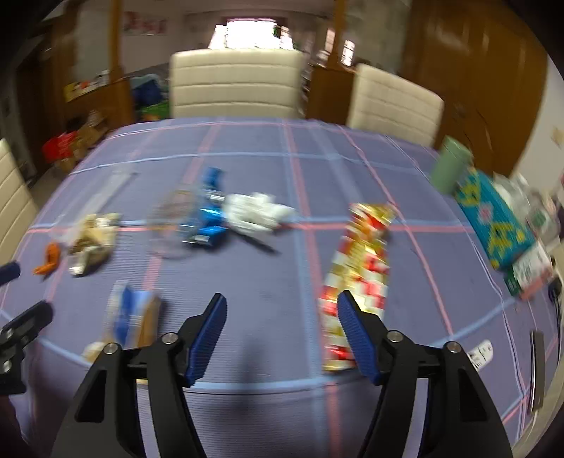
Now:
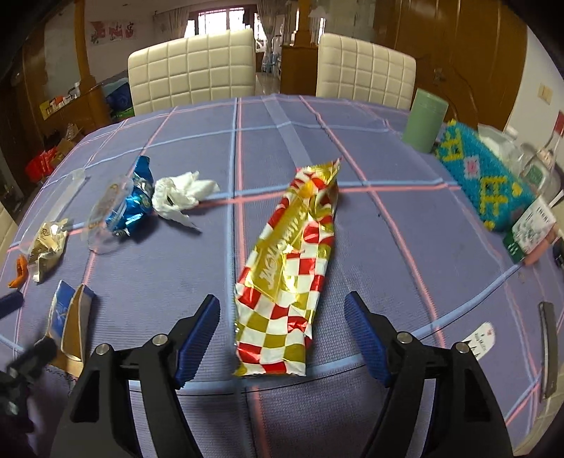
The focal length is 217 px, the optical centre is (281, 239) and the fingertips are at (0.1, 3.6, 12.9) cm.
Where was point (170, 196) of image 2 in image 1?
[252, 215]
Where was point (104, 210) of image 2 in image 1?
[170, 214]
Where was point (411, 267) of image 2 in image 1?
[435, 294]
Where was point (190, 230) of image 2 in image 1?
[265, 248]
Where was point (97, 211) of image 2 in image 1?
[158, 213]
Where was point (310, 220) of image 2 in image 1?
[368, 251]
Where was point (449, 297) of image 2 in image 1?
[462, 319]
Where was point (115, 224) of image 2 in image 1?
[193, 232]
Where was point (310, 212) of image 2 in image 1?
[368, 245]
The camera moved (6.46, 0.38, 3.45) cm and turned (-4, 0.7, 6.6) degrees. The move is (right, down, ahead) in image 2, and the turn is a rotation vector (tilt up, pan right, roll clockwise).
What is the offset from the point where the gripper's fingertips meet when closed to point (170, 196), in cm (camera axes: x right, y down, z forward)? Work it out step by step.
Match in image 1: (252, 215)
Lens distortion: too large to triangulate
Estimated depth ≈ 17.6 cm
Right of the camera ≈ -10.1 cm
Down from the camera ≈ -3.9 cm
From the fingertips = (right, down, depth) - fingertips = (-10.1, -3.9, 17.6) - (0.1, 3.6, 12.9) = (-10.2, -7.5, 4.7) cm
Is that point where the fingertips would close? no
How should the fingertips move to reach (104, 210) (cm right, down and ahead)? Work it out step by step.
Match in image 1: (170, 214)
Lens distortion: too large to triangulate
Estimated depth ≈ 16.3 cm
Right of the camera ≈ -17.9 cm
Down from the camera ≈ -3.0 cm
From the fingertips = (right, down, depth) - fingertips = (-17.9, -3.0, 16.3) - (0.1, 3.6, 12.9) = (-18.0, -6.6, 3.4) cm
Is that point where the fingertips would close? no
